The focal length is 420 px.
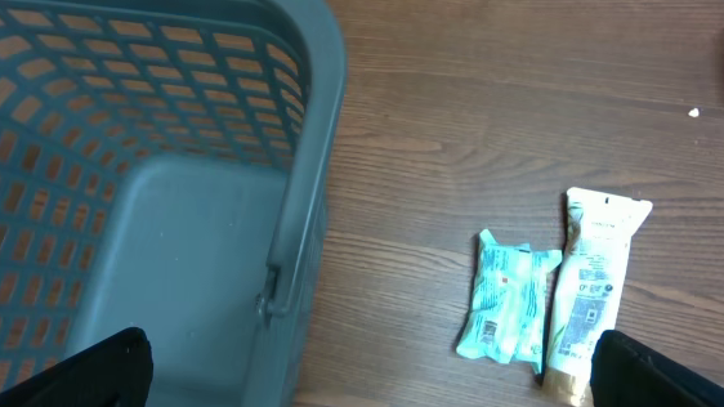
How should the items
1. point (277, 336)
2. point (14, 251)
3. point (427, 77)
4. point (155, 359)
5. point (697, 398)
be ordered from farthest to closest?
point (427, 77) > point (155, 359) > point (14, 251) > point (277, 336) > point (697, 398)

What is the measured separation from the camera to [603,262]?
0.392 metres

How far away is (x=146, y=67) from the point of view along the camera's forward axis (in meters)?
0.304

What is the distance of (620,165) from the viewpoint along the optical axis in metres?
0.460

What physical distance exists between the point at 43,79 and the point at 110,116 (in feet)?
0.204

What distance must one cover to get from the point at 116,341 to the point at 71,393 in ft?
0.046

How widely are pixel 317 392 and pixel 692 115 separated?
0.516 meters

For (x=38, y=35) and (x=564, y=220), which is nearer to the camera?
(x=38, y=35)

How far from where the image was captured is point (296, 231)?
0.178 m

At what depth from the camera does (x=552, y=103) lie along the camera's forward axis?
485mm

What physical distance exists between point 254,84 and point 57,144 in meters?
0.190

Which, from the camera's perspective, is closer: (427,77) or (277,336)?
(277,336)

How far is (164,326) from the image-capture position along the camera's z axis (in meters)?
0.422

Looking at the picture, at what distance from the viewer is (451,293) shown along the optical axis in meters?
0.438

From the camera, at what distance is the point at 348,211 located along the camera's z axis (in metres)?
0.468

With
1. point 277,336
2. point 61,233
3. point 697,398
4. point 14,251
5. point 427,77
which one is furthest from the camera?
point 427,77

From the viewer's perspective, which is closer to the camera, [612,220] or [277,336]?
[277,336]

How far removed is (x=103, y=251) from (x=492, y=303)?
39.9cm

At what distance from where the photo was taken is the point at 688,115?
47.0 centimetres

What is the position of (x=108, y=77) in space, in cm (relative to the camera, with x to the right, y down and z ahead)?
(-19.7, -9.8, 32.5)

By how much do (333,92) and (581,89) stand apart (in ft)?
1.336

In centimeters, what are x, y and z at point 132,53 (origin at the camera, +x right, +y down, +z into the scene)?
(-15.8, -10.3, 28.7)

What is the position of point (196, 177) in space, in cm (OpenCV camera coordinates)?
(-18.1, -2.9, 46.0)
